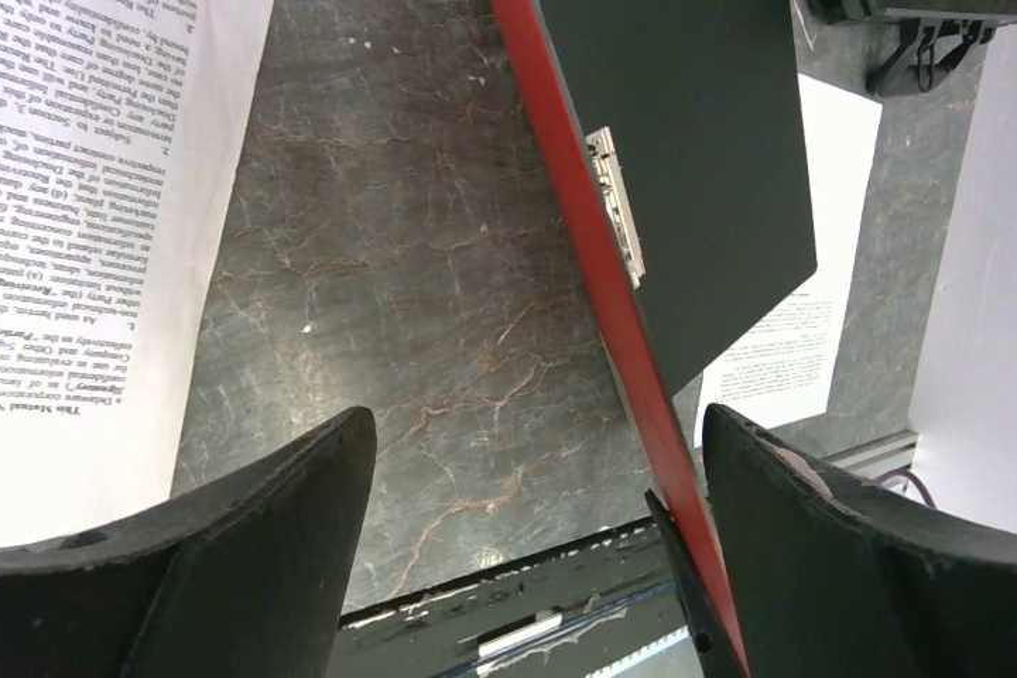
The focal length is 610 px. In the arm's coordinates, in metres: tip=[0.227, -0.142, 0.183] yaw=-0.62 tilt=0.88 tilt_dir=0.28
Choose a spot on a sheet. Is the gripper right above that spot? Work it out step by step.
Sheet: pixel (95, 88)
Spot straight below the gripper: (314, 313)
Error right in the picture ≈ -0.071 m
Error up in the picture ≈ 0.092 m
Picture right, in the arm's axes = (cos(yaw), sin(yaw)) = (cos(-0.62), sin(-0.62)) = (0.814, -0.581)
Picture up, in the arm's axes = (-sin(yaw), cos(yaw)) = (0.581, 0.814)
Move = error right × picture right + error up × picture up = -0.071 × (0.814, -0.581) + 0.092 × (0.581, 0.814) = (-0.004, 0.116) m
New position = tip + move = (0.227, -0.142) + (-0.004, 0.116) = (0.223, -0.026) m
Length of the move = √((-0.004)² + 0.116²) = 0.116 m
Lined up (within 0.02 m)? 0.116 ≥ 0.02, so no
